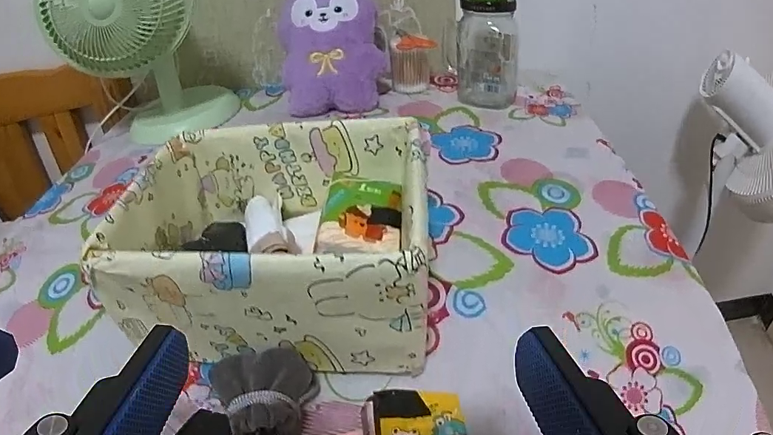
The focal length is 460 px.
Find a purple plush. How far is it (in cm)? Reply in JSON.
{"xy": [336, 60], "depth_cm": 55.6}
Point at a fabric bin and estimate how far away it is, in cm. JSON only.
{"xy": [352, 314], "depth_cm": 22.6}
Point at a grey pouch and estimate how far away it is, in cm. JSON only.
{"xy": [262, 390], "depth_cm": 22.2}
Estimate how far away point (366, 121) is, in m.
0.328
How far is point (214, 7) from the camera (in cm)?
64.8
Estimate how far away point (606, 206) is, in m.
0.370
